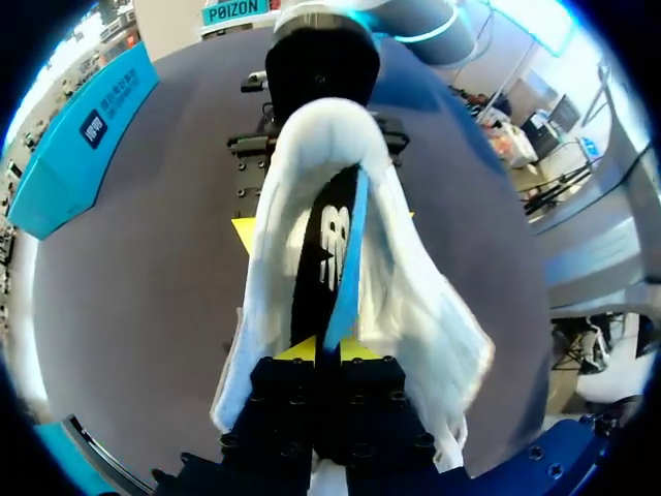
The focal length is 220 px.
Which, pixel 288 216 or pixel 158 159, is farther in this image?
pixel 158 159

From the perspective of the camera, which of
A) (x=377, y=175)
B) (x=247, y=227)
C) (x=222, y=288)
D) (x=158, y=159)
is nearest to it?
(x=377, y=175)

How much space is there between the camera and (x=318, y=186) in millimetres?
115

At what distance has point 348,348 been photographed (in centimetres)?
9.8

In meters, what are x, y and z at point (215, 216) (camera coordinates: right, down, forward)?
(-0.106, -0.034, 0.183)

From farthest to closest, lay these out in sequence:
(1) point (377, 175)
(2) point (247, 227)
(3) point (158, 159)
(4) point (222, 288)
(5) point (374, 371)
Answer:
(3) point (158, 159) > (4) point (222, 288) > (2) point (247, 227) > (1) point (377, 175) > (5) point (374, 371)

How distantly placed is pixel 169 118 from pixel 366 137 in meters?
0.339

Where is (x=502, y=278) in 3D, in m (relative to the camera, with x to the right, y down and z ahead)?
(0.200, 0.029, 0.193)

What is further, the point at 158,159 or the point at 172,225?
the point at 158,159

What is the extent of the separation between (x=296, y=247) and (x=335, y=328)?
1.87 inches

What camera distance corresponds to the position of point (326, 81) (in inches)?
3.89

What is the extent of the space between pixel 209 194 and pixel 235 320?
125mm

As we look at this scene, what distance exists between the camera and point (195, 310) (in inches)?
6.18

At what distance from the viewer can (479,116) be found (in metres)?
1.389

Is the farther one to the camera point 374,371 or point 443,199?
point 443,199

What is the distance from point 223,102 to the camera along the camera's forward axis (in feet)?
0.766

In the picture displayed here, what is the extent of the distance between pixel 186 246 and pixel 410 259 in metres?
0.186

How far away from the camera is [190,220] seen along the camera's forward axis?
0.179 metres

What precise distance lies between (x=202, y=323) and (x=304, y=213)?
0.420 feet

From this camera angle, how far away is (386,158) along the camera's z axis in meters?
0.091

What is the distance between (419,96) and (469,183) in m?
0.183

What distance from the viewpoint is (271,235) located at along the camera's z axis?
99mm

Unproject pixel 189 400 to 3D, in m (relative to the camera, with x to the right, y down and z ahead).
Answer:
(-0.124, 0.130, 0.131)
